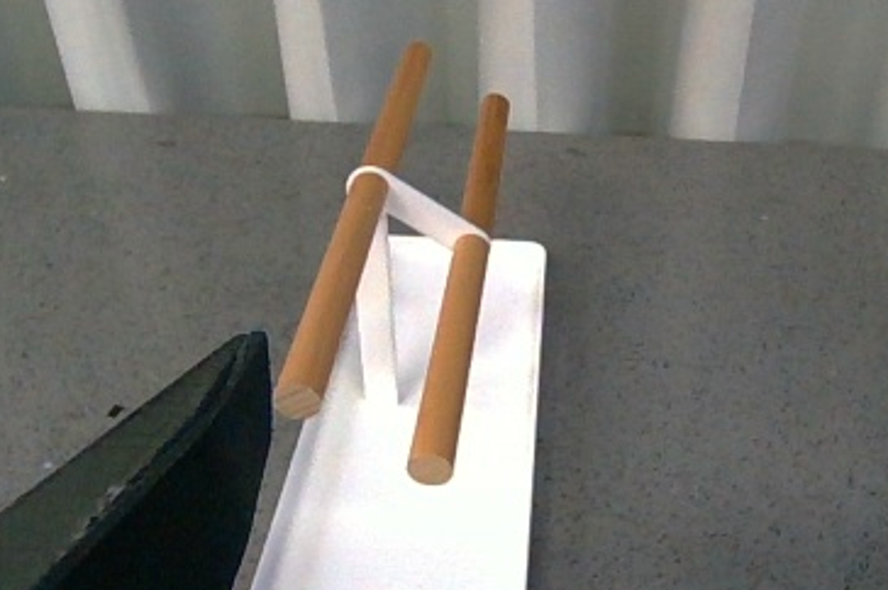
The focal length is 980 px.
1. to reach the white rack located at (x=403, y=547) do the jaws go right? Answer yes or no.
no
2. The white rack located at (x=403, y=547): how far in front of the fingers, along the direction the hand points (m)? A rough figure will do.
0.19
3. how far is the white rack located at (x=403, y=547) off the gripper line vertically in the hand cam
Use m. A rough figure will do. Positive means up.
-0.27
